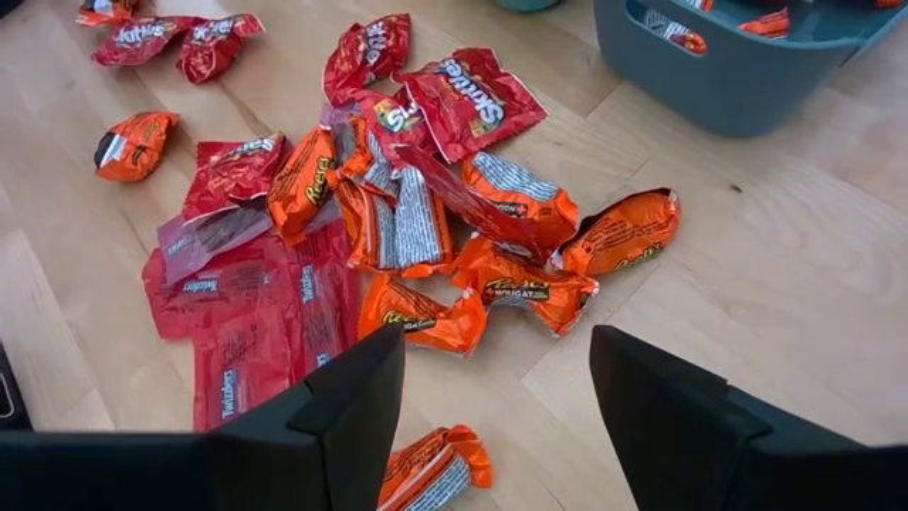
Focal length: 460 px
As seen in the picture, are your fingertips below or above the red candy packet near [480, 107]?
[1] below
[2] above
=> 1
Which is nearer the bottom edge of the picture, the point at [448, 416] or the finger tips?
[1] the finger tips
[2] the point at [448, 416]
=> 2
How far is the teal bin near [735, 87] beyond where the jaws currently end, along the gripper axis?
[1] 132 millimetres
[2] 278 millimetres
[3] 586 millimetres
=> 1
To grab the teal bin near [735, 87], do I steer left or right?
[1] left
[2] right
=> 2
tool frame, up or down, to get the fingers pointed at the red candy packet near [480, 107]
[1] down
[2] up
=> 2
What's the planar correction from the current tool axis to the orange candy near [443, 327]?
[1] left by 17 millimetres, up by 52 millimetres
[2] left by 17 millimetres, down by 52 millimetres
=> 2
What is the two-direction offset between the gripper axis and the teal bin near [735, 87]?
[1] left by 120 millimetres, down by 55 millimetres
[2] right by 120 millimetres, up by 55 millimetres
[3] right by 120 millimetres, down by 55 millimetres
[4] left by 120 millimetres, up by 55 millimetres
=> 2
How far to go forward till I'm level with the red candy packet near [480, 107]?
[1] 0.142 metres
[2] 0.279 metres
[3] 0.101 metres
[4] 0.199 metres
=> 4
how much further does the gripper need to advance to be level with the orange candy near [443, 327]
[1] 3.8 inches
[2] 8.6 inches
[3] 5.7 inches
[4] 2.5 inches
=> 1
